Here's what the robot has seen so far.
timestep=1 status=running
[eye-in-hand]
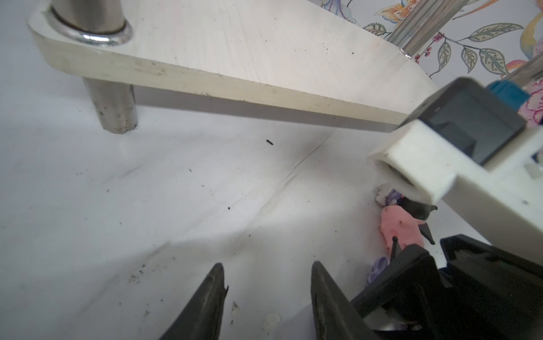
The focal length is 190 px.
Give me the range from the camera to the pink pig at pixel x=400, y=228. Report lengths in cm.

17.6

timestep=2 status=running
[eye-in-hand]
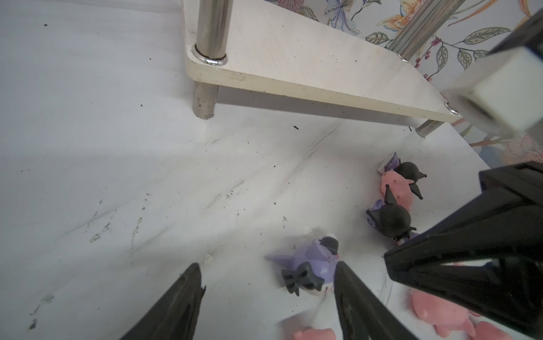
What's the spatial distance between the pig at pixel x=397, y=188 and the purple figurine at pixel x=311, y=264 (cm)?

17.3

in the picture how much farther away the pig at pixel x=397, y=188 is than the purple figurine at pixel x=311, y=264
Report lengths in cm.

10.5

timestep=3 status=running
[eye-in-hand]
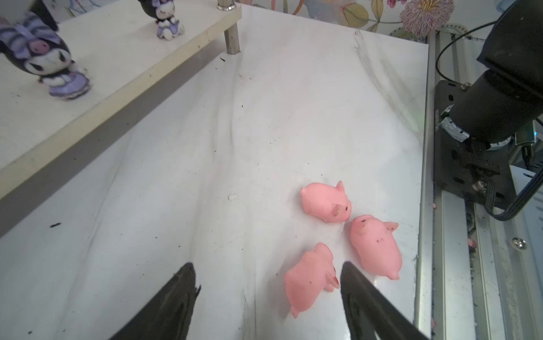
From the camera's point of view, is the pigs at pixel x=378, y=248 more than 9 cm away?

Yes.

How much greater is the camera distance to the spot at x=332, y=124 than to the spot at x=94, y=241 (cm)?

8.4

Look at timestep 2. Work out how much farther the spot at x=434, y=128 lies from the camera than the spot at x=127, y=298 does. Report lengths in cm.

28.1

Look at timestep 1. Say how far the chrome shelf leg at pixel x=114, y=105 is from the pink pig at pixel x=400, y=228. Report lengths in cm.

24.3

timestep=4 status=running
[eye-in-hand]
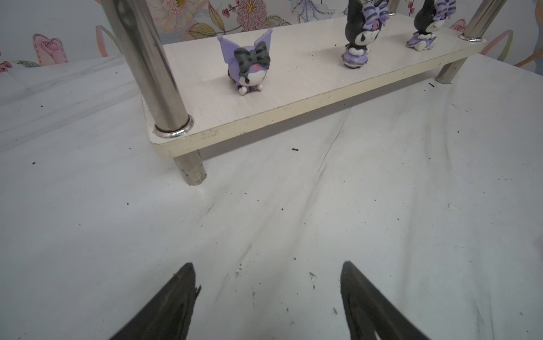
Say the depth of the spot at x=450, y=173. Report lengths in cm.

21.6

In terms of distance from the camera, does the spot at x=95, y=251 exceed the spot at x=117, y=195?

No.

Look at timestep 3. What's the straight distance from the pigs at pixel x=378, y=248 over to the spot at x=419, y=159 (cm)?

13.9

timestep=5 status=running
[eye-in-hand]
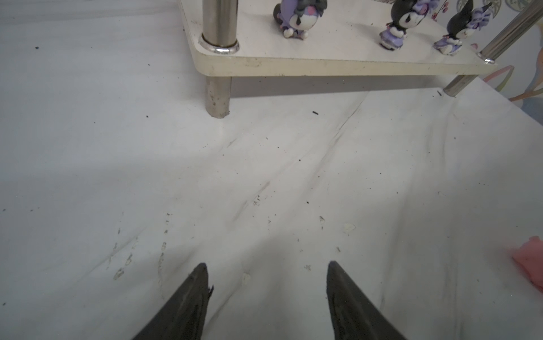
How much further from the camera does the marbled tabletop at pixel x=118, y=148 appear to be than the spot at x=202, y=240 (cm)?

2.2

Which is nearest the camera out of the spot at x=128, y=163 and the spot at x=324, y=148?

spot at x=128, y=163

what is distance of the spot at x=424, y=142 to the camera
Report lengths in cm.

26.5

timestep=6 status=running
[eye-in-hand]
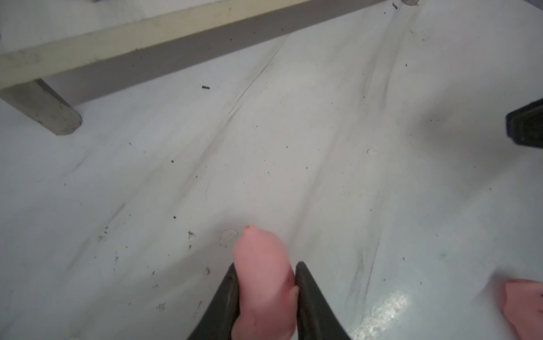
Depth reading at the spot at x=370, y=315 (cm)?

11.8

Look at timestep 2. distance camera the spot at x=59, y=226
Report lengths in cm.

12.3

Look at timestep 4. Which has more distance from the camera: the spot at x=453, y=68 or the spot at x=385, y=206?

spot at x=453, y=68

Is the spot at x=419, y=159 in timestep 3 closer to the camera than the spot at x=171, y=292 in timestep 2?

No.

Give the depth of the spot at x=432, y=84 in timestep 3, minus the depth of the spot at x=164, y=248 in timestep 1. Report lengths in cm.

19.6

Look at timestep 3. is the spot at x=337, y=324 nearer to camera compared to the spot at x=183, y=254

Yes.

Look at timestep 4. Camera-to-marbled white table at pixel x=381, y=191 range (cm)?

19.9

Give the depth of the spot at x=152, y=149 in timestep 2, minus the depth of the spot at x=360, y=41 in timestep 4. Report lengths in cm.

-3.0

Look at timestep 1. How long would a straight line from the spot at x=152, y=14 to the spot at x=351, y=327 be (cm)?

17.1

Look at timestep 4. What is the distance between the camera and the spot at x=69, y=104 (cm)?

28.6

